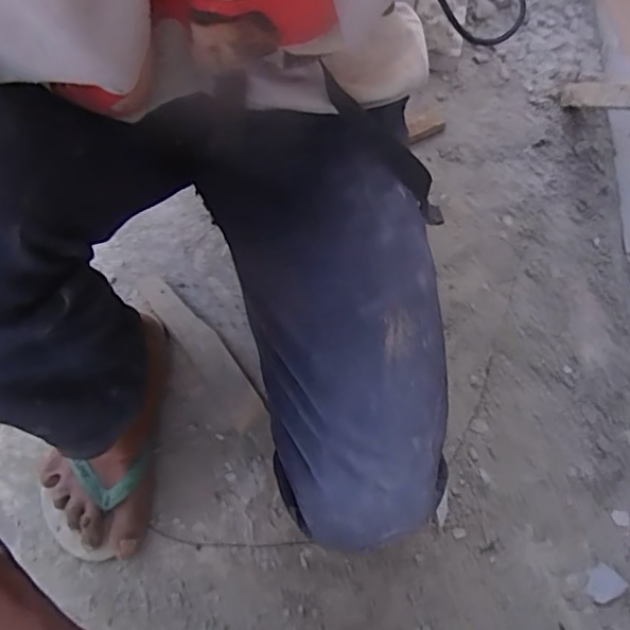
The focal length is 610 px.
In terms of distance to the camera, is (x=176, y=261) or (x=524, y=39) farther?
(x=524, y=39)

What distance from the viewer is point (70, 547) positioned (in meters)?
0.614

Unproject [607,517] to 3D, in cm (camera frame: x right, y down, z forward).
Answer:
(30.8, 21.3, 64.3)

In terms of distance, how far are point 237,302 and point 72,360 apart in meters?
0.366

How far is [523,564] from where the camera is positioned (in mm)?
624

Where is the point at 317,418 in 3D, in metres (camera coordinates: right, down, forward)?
(0.002, 0.076, 0.452)

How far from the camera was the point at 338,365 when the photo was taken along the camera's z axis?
0.452 meters

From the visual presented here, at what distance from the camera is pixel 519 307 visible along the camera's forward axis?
0.733 m

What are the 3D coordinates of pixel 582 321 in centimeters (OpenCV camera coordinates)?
(32.0, 0.8, 73.0)

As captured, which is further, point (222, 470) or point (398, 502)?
point (222, 470)

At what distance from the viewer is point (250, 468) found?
0.645 metres

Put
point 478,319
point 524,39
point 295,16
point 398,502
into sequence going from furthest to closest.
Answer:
point 524,39, point 478,319, point 398,502, point 295,16

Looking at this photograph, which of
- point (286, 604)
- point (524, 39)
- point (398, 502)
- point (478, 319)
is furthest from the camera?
point (524, 39)

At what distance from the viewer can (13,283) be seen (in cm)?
24.6

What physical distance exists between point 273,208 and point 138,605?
0.417m

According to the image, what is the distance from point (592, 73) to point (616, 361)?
1.382 ft

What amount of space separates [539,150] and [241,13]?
651mm

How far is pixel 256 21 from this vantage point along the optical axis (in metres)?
0.276

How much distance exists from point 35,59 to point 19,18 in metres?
0.026

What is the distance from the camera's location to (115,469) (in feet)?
1.939

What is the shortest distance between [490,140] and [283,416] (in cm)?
54.9

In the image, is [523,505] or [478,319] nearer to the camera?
[523,505]

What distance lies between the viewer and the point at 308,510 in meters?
0.461
